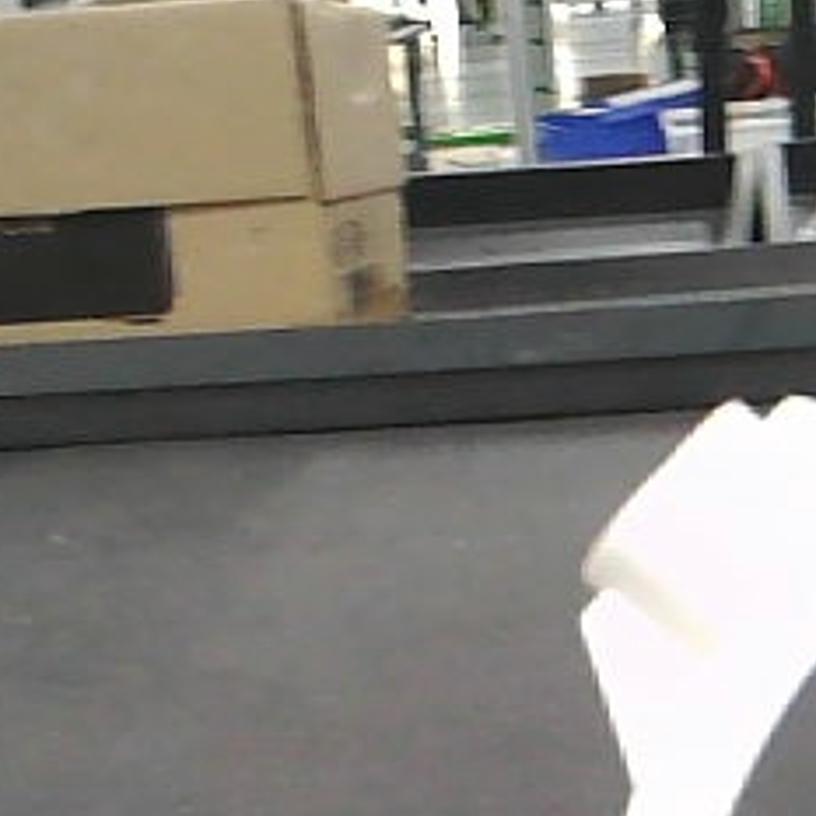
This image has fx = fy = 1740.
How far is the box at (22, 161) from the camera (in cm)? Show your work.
True size ≈ 21.6 cm
Endpoints: (11, 14), (37, 342)
Apparent size = √((37 − 11)² + (342 − 14)²) = 329 px
Depth = focal length × true size ÷ apparent size = 1740 × 21.6 ÷ 329 = 114.2 cm
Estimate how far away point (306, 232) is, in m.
1.137
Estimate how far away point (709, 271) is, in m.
1.329
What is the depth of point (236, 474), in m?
1.118
